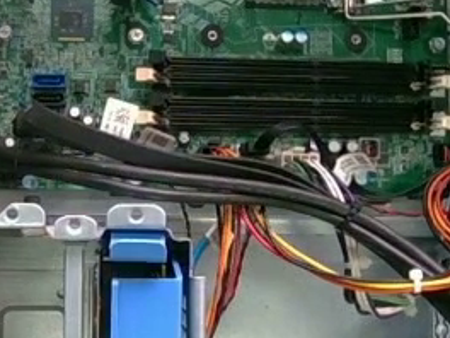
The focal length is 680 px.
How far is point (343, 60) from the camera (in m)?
0.35
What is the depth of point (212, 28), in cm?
34.8
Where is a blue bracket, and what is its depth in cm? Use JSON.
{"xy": [144, 306], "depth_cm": 19.8}
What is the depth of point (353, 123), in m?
0.34
